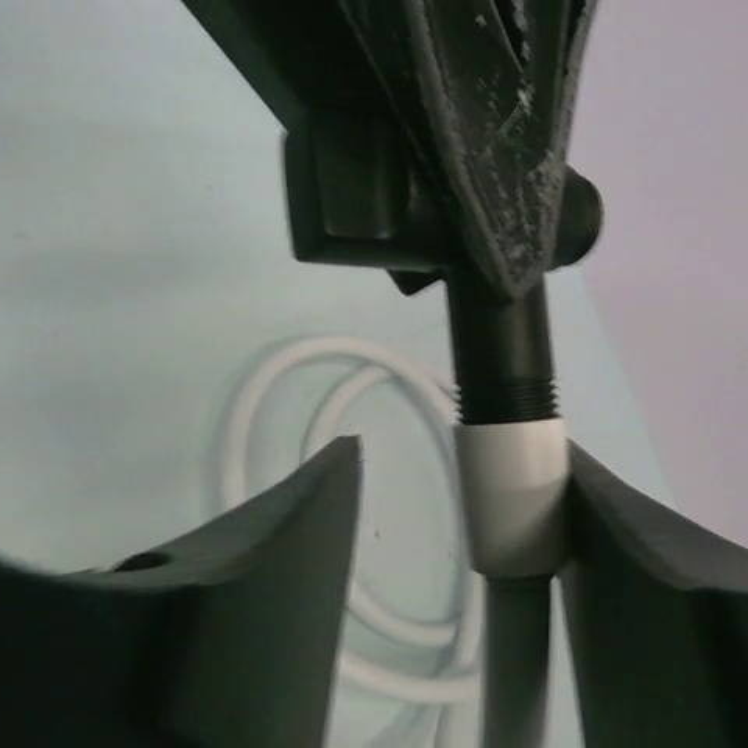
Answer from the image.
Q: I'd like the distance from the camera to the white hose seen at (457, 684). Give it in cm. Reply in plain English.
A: The depth of the white hose seen at (457, 684) is 38.3 cm.
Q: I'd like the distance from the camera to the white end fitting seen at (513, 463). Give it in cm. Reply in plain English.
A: The depth of the white end fitting seen at (513, 463) is 11.3 cm.
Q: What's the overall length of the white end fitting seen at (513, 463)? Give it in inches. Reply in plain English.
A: From one end to the other, the white end fitting seen at (513, 463) is roughly 1.1 in.
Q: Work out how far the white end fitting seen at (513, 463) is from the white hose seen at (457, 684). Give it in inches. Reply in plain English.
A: A string stretched from the white end fitting seen at (513, 463) to the white hose seen at (457, 684) would measure 12.8 in.
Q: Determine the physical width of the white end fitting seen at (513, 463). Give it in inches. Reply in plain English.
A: The real width of the white end fitting seen at (513, 463) is roughly 0.7 in.
